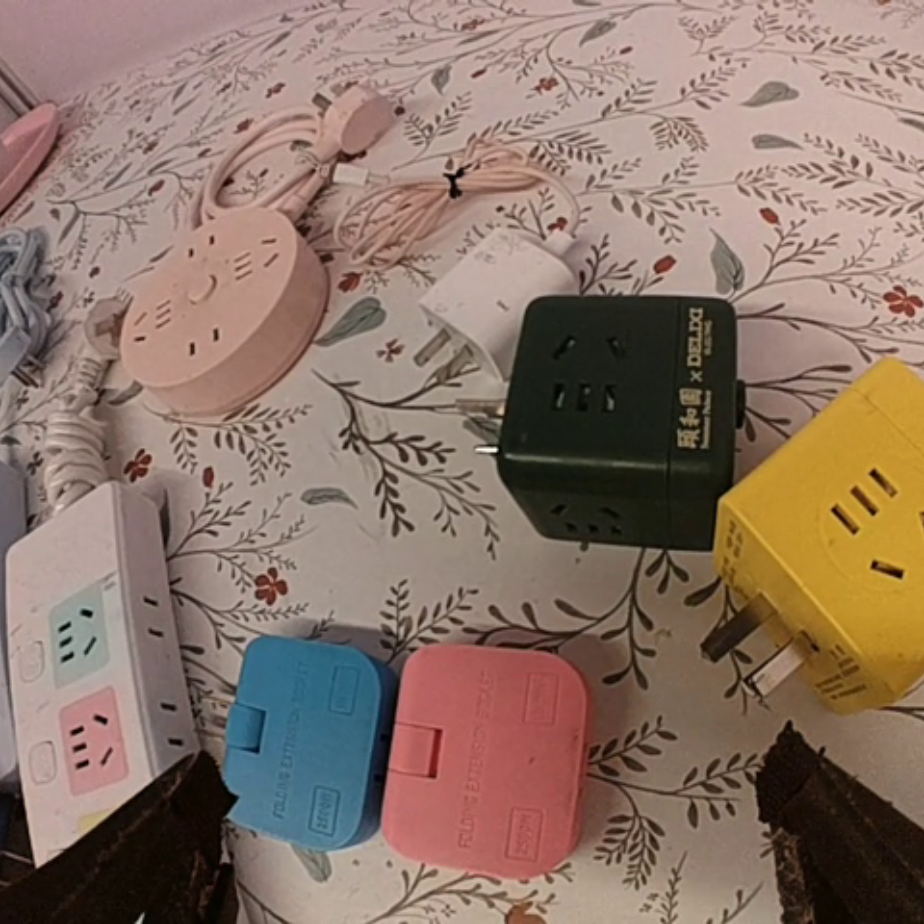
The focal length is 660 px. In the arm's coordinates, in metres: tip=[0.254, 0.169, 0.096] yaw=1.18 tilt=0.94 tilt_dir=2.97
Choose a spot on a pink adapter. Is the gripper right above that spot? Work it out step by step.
Pink adapter: at (486, 780)
Going straight down, the gripper lands at: (573, 780)
Gap right in the image ≈ -0.024 m
Gap up in the image ≈ 0.000 m
Image right, in the arm's axes = (cos(yaw), sin(yaw)) = (cos(1.18), sin(1.18)) = (0.381, 0.925)
Image up, in the arm's axes = (-sin(yaw), cos(yaw)) = (-0.925, 0.381)
Move = gap right × image right + gap up × image up = -0.024 × (0.381, 0.925) + 0.000 × (-0.925, 0.381) = (-0.009, -0.022) m
Target = tip + move = (0.254, 0.169) + (-0.009, -0.022) = (0.245, 0.147) m
Length of the move = √((-0.009)² + (-0.022)²) = 0.024 m
Lined up (within 0.02 m)? 0.024 ≥ 0.02, so no
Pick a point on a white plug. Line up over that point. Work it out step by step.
White plug: at (476, 307)
Going straight down, the gripper lands at: (573, 780)
Gap right in the image ≈ -0.021 m
Gap up in the image ≈ 0.148 m
Image right, in the arm's axes = (cos(yaw), sin(yaw)) = (cos(1.18), sin(1.18)) = (0.381, 0.925)
Image up, in the arm's axes = (-sin(yaw), cos(yaw)) = (-0.925, 0.381)
Move = gap right × image right + gap up × image up = -0.021 × (0.381, 0.925) + 0.148 × (-0.925, 0.381) = (-0.145, 0.037) m
Target = tip + move = (0.254, 0.169) + (-0.145, 0.037) = (0.109, 0.206) m
Length of the move = √((-0.145)² + 0.037²) = 0.150 m
Lined up already (within 0.02 m)? 0.150 ≥ 0.02, so no
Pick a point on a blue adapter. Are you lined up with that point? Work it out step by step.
Blue adapter: at (310, 726)
Going straight down, the gripper lands at: (573, 780)
Gap right in the image ≈ -0.080 m
Gap up in the image ≈ 0.015 m
Image right, in the arm's axes = (cos(yaw), sin(yaw)) = (cos(1.18), sin(1.18)) = (0.381, 0.925)
Image up, in the arm's axes = (-sin(yaw), cos(yaw)) = (-0.925, 0.381)
Move = gap right × image right + gap up × image up = -0.080 × (0.381, 0.925) + 0.015 × (-0.925, 0.381) = (-0.044, -0.068) m
Target = tip + move = (0.254, 0.169) + (-0.044, -0.068) = (0.210, 0.101) m
Length of the move = √((-0.044)² + (-0.068)²) = 0.081 m
Lined up (within 0.02 m)? 0.081 ≥ 0.02, so no
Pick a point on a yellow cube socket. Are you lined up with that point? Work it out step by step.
Yellow cube socket: at (874, 538)
Going straight down, the gripper lands at: (573, 780)
Gap right in the image ≈ 0.074 m
Gap up in the image ≈ 0.043 m
Image right, in the arm's axes = (cos(yaw), sin(yaw)) = (cos(1.18), sin(1.18)) = (0.381, 0.925)
Image up, in the arm's axes = (-sin(yaw), cos(yaw)) = (-0.925, 0.381)
Move = gap right × image right + gap up × image up = 0.074 × (0.381, 0.925) + 0.043 × (-0.925, 0.381) = (-0.012, 0.085) m
Target = tip + move = (0.254, 0.169) + (-0.012, 0.085) = (0.242, 0.254) m
Length of the move = √((-0.012)² + 0.085²) = 0.086 m
Lined up (within 0.02 m)? 0.086 ≥ 0.02, so no
